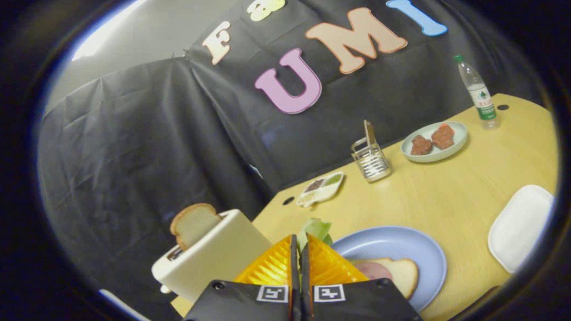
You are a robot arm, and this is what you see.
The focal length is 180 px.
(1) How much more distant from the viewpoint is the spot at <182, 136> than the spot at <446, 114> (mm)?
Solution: 334
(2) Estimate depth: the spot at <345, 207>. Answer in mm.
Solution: 405
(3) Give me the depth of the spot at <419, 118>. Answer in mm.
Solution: 561
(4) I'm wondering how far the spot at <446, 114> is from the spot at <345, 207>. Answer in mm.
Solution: 629
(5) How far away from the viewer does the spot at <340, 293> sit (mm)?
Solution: 55
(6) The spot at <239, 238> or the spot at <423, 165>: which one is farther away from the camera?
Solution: spot at <423, 165>
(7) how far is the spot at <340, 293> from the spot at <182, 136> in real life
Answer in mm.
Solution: 972
